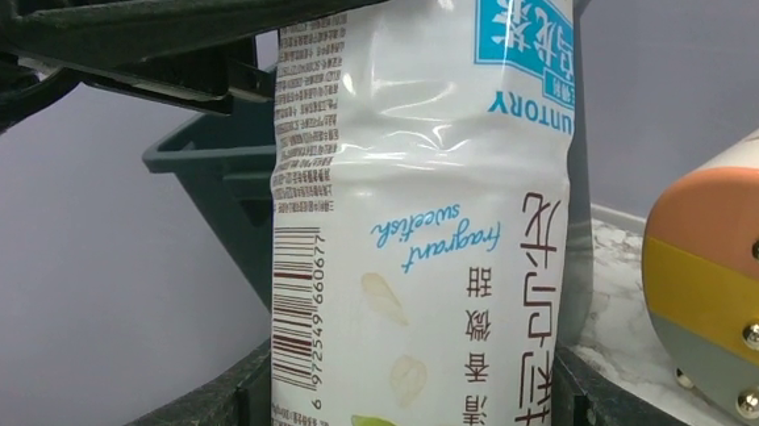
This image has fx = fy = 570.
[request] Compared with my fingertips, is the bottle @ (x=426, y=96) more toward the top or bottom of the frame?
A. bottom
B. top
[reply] B. top
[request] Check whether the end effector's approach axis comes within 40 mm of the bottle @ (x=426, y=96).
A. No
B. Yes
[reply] A. No
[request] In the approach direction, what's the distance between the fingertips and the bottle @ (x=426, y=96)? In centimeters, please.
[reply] 0.6 cm
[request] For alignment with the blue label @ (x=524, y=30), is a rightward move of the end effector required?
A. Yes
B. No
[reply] A. Yes
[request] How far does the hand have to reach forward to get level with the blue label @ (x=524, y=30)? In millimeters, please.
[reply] 18 mm
